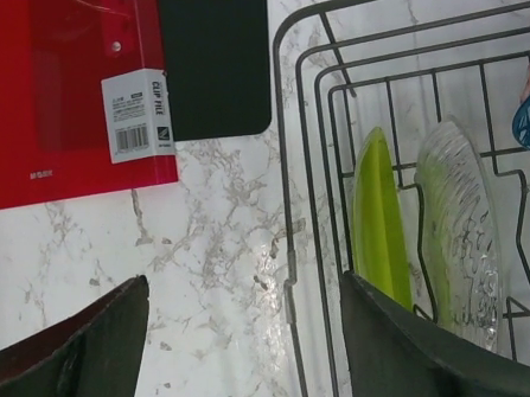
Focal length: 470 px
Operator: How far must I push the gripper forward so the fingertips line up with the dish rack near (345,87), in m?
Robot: 0.223 m
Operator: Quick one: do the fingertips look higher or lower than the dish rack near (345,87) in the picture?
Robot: lower
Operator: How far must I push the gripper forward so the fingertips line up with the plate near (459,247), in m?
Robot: 0.059 m
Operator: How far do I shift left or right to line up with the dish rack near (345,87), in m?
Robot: 0.075 m right
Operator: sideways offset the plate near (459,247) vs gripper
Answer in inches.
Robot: 4.2 in right
